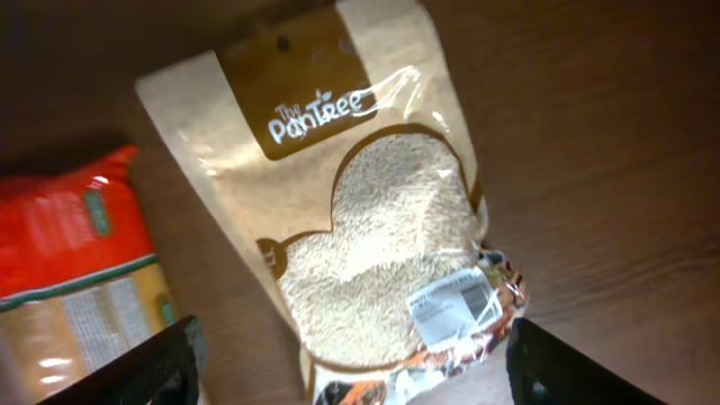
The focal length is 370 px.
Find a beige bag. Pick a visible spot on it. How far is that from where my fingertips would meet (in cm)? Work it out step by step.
Where the fingertips would meet: pixel (356, 335), depth ≈ 9.5 cm
Beige bag: pixel (308, 119), depth ≈ 20.3 cm
Forward = object depth - fingertip depth = 20.3 - 9.5 = 10.8 cm
Right of the fingertips ≈ -2.6 cm
Down from the fingertips ≈ -8.0 cm
Total distance = √(forward² + right² + down²) = √(10.8² + (-2.6)² + (-8.0)²) = 13.7 cm
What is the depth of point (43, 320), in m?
0.180
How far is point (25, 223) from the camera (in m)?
0.177
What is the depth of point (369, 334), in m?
0.198
